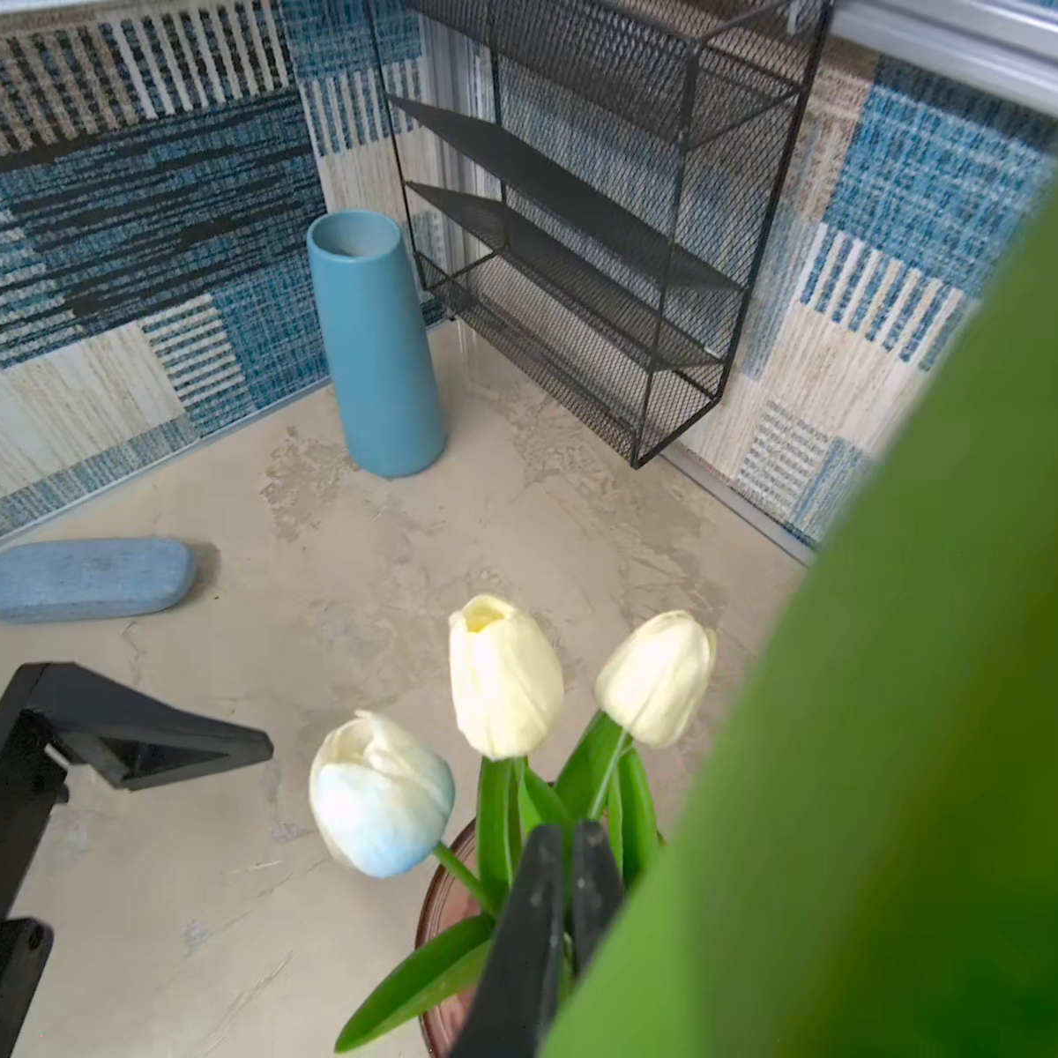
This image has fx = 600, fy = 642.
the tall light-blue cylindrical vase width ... 8 centimeters.
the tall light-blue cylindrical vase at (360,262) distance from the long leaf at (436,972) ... 42 centimeters.
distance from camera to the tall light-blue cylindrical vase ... 44 centimeters.
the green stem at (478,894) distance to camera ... 21 centimeters.
